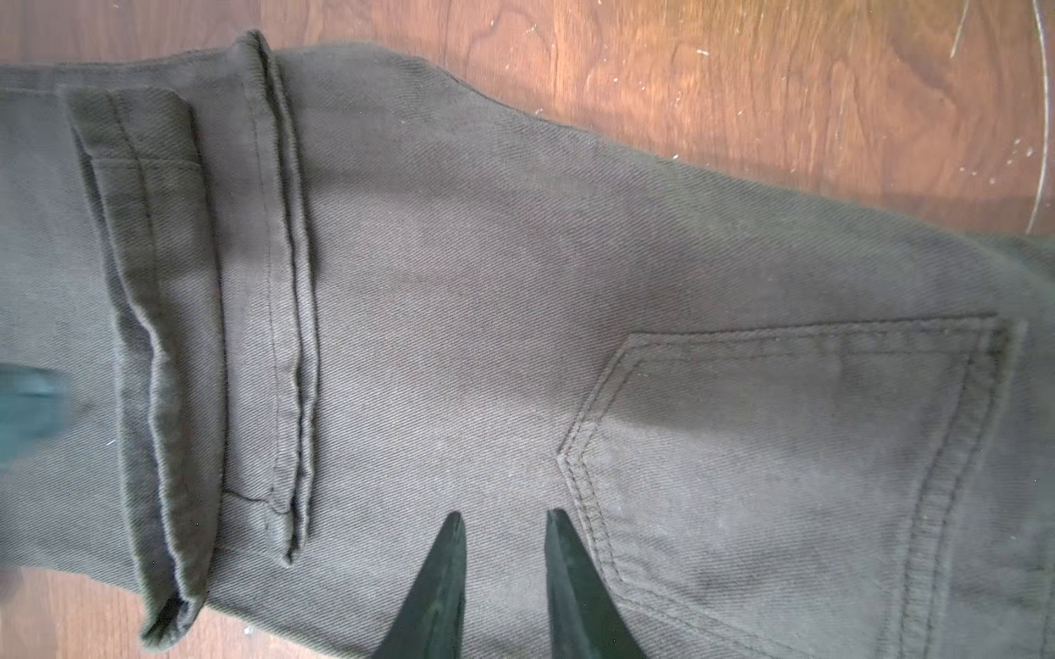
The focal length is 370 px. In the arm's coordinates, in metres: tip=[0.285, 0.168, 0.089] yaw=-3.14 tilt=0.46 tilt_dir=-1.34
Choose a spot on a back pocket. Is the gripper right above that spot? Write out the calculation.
Back pocket: at (798, 456)
Spot straight below the gripper: (522, 441)
Gap right in the picture ≈ 0.108 m
Gap up in the picture ≈ 0.001 m
Picture right, in the arm's axes = (cos(yaw), sin(yaw)) = (cos(-3.14), sin(-3.14)) = (-1.000, -0.002)
Picture up, in the arm's axes = (-sin(yaw), cos(yaw)) = (0.002, -1.000)
Move = gap right · picture right + gap up · picture up = 0.108 · (-1.000, -0.002) + 0.001 · (0.002, -1.000) = (-0.108, -0.001) m
New position = tip + move = (0.285, 0.168) + (-0.108, -0.001) = (0.177, 0.167) m
Length of the move = √((-0.108)² + (-0.001)²) = 0.108 m
Lined up (within 0.02 m)? 0.108 ≥ 0.02, so no
